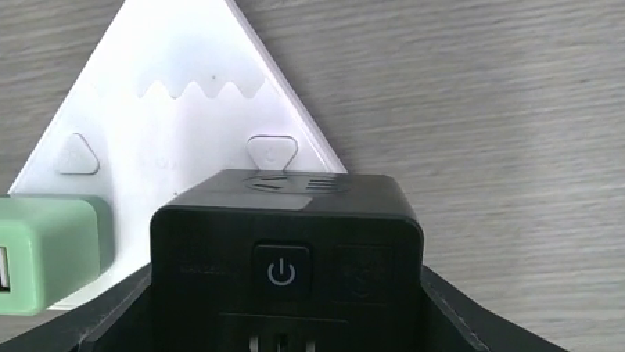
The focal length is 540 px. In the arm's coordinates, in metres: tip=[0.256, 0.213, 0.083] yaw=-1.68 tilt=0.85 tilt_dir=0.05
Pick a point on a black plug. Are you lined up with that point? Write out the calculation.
Black plug: at (287, 306)
Where the gripper would land if lowered vertically: (289, 281)
Gap right in the picture: about 0.006 m
Gap up in the picture: about 0.001 m
Picture right, in the arm's axes = (cos(yaw), sin(yaw)) = (cos(-1.68), sin(-1.68)) = (-0.109, -0.994)
Picture up, in the arm's axes = (-sin(yaw), cos(yaw)) = (0.994, -0.109)
Move = gap right * picture right + gap up * picture up = 0.006 * (-0.109, -0.994) + 0.001 * (0.994, -0.109) = (0.000, -0.006) m
Target = tip + move = (0.256, 0.213) + (0.000, -0.006) = (0.256, 0.207) m
Distance to move = sqrt(0.000^2 + (-0.006)^2) = 0.006 m
Lined up (within 0.02 m)? 0.006 < 0.02, so yes
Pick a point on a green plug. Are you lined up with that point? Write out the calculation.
Green plug: at (0, 257)
Where the gripper would land if lowered vertically: (289, 281)
Gap right in the picture: about -0.080 m
Gap up in the picture: about 0.006 m
Picture right, in the arm's axes = (cos(yaw), sin(yaw)) = (cos(-1.68), sin(-1.68)) = (-0.109, -0.994)
Picture up, in the arm's axes = (-sin(yaw), cos(yaw)) = (0.994, -0.109)
Move = gap right * picture right + gap up * picture up = -0.080 * (-0.109, -0.994) + 0.006 * (0.994, -0.109) = (0.015, 0.079) m
Target = tip + move = (0.256, 0.213) + (0.015, 0.079) = (0.271, 0.292) m
Distance to move = sqrt(0.015^2 + 0.079^2) = 0.080 m
Lined up (within 0.02 m)? 0.080 >= 0.02, so no
